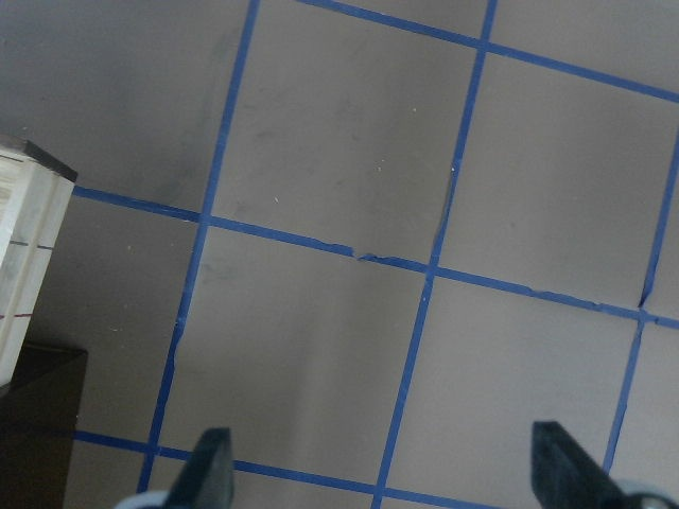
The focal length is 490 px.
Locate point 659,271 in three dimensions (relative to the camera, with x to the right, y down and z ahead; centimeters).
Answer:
(34.3, 1.7, 52.9)

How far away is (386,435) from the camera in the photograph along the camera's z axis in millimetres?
515

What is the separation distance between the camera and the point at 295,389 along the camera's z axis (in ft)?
1.66

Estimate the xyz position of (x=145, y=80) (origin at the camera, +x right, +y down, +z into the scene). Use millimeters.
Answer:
(-193, -174, 485)

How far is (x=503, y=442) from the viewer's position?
20.64 inches

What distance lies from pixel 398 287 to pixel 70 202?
338 millimetres

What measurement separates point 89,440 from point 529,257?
1.607 ft

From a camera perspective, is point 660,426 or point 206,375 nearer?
point 206,375

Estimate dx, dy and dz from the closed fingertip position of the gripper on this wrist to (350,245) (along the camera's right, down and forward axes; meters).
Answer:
(-0.002, -0.069, 0.345)

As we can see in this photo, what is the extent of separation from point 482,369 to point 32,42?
1.831 feet

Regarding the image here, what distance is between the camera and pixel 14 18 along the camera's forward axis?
475mm

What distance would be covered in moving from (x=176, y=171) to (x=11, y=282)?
0.19m

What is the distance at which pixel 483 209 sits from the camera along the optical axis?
1.685 feet

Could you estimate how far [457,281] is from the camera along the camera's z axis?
20.25 inches

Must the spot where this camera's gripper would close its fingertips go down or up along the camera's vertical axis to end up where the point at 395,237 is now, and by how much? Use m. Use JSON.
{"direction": "up", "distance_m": 0.077}

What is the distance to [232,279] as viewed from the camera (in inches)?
19.61

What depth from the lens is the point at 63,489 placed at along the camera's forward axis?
492 mm

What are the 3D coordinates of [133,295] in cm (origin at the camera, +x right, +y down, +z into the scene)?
(-20.8, 3.9, 49.2)

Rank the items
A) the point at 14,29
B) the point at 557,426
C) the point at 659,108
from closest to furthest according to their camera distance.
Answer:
1. the point at 557,426
2. the point at 14,29
3. the point at 659,108

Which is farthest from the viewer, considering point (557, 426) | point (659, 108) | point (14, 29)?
point (659, 108)

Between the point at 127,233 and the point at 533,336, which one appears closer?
the point at 127,233

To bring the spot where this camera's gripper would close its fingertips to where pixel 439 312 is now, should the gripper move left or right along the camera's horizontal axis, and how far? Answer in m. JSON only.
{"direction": "right", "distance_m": 0.091}

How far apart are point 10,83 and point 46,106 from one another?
0.04 metres

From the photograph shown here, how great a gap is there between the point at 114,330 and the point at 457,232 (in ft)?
1.19

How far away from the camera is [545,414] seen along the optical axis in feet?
1.73

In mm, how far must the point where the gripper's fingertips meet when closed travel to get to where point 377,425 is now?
374

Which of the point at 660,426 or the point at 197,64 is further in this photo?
the point at 660,426
